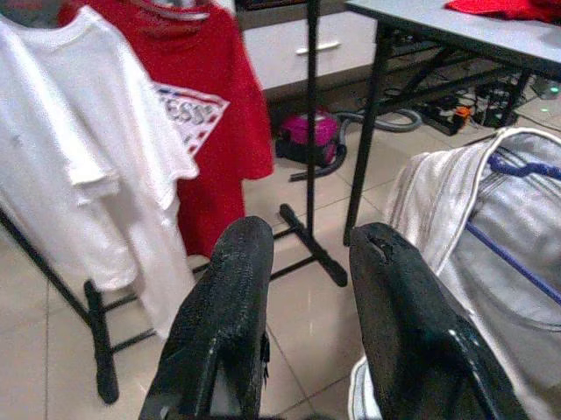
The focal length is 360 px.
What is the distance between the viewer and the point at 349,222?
3.514ft

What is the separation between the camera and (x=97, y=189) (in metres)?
0.559

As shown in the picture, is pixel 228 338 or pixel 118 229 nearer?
pixel 228 338

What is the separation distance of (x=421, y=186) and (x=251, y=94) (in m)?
0.340

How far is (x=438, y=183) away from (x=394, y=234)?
12.70 inches

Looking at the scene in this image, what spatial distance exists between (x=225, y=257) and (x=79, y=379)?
101.1 centimetres

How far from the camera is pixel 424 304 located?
64 mm

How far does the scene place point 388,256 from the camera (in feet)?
0.250

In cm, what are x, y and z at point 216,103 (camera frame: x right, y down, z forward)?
(-12.0, -18.7, 63.1)

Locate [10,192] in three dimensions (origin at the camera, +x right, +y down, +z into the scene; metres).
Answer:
(-0.470, -0.029, 0.611)

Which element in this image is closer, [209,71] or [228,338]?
[228,338]

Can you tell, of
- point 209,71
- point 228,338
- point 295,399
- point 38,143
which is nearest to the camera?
point 228,338

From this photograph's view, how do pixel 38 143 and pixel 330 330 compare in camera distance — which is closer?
pixel 38 143

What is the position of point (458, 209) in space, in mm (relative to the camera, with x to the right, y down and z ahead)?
(167, 0, 345)

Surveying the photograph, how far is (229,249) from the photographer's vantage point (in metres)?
0.077

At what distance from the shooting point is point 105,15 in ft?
1.853

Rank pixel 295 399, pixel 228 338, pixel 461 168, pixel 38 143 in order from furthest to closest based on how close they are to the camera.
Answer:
pixel 295 399, pixel 38 143, pixel 461 168, pixel 228 338

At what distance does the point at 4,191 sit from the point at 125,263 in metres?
0.237

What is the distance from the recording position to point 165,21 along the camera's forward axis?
576 millimetres

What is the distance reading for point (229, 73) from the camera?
23.25 inches

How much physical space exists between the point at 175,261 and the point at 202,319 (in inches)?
28.64

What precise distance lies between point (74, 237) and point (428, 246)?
57.9 cm

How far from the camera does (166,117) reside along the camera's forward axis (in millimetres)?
543
